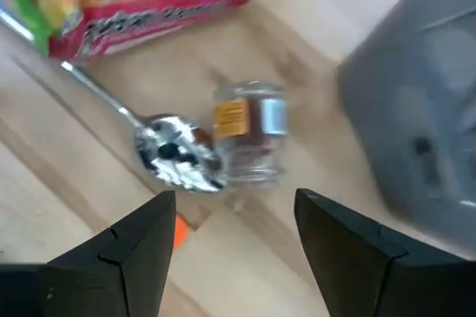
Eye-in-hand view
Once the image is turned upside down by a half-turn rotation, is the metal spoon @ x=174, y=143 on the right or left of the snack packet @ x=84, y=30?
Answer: left
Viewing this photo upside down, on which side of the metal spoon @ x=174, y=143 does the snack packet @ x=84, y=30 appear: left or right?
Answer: right
